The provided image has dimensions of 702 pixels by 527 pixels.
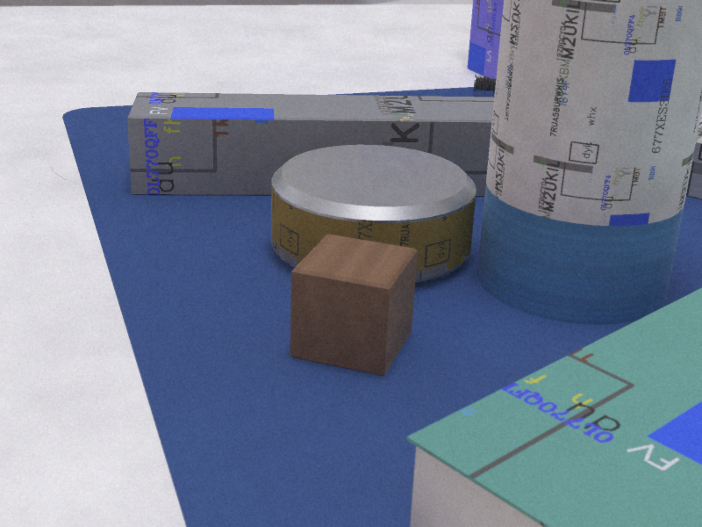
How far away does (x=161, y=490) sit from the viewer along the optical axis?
0.911ft

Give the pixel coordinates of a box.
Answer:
[286, 127]

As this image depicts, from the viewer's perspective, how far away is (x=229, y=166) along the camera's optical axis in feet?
1.57

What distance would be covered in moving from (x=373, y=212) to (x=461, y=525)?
6.38 inches

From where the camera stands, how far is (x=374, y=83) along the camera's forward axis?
27.37 inches

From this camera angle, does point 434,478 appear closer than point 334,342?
Yes

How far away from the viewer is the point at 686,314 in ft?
1.03

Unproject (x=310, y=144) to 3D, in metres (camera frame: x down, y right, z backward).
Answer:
(-0.056, -0.019, -0.478)

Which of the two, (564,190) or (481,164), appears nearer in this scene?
(564,190)

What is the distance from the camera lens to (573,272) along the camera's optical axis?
0.37m

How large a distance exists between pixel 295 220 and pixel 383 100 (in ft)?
0.44

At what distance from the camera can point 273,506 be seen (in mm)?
273

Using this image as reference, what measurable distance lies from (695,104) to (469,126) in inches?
5.60

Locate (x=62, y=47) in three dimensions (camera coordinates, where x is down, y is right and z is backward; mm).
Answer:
(-162, -217, -759)

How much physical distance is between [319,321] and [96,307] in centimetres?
9.4

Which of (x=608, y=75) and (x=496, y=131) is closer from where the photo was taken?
(x=608, y=75)

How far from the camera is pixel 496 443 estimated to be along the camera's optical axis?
246 mm

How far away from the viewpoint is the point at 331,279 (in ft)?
1.08
